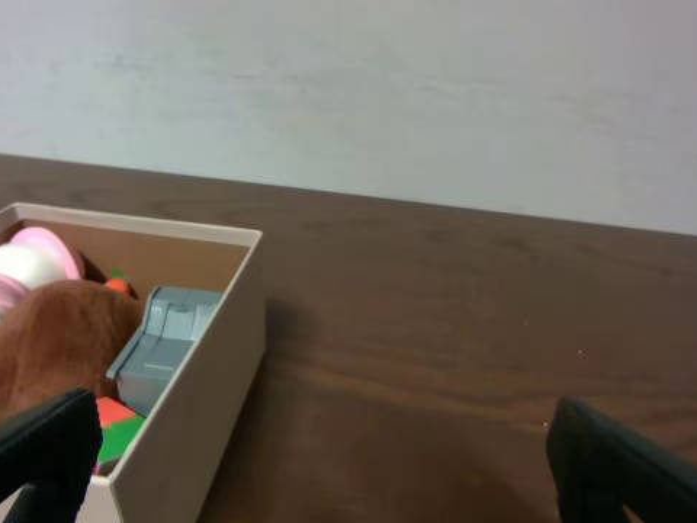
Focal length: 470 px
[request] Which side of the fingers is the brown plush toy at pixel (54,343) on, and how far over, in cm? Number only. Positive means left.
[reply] +13.6
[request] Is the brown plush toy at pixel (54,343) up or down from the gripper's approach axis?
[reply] down
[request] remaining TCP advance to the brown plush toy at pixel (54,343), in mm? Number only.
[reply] 128
